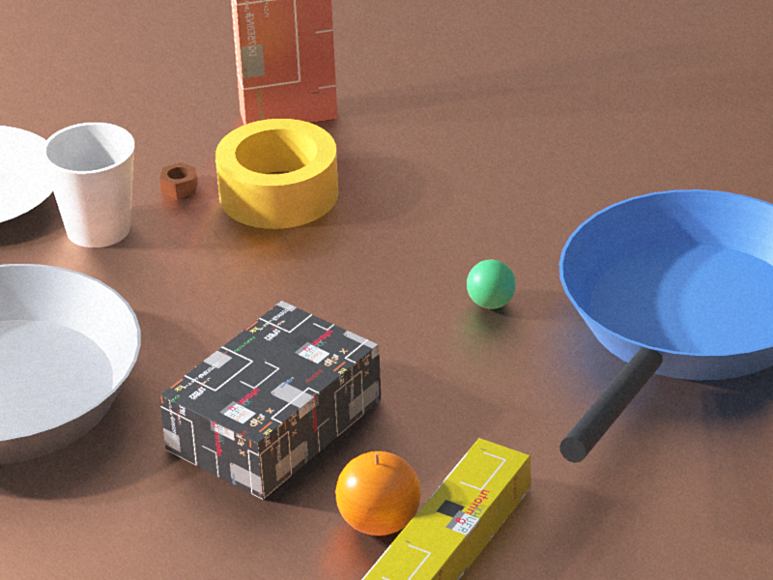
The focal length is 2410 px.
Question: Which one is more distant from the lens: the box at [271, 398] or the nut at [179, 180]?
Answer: nut

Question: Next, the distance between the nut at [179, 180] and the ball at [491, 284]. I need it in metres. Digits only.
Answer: 0.3

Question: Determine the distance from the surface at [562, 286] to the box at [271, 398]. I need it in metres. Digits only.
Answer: 0.3

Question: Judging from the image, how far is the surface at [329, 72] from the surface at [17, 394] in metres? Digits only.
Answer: 0.5

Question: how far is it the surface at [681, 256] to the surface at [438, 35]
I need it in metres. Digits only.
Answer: 0.5

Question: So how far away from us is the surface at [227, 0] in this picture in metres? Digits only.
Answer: 2.5

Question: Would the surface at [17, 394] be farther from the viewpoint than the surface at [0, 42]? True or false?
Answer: False

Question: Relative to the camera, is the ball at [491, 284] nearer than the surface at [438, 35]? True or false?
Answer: True

